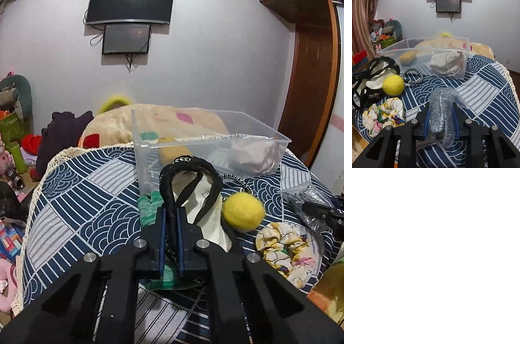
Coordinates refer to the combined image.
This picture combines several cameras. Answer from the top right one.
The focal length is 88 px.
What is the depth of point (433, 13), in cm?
112.7
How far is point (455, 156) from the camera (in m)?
0.078
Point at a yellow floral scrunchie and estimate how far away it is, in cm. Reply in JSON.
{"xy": [384, 114], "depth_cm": 12.1}
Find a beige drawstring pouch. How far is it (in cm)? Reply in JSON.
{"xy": [442, 63], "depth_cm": 18.7}
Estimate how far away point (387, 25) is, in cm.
125.6
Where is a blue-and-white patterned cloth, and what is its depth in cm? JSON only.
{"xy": [488, 89], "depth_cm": 16.0}
